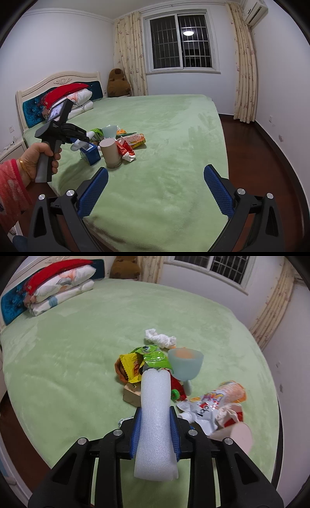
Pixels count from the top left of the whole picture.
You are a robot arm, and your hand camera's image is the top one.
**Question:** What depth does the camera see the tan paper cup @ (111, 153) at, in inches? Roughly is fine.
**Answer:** 12 in

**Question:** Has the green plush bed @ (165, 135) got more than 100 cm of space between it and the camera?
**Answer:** no

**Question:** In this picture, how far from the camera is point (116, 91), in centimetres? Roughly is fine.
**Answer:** 232 cm

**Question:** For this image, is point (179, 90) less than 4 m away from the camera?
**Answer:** yes

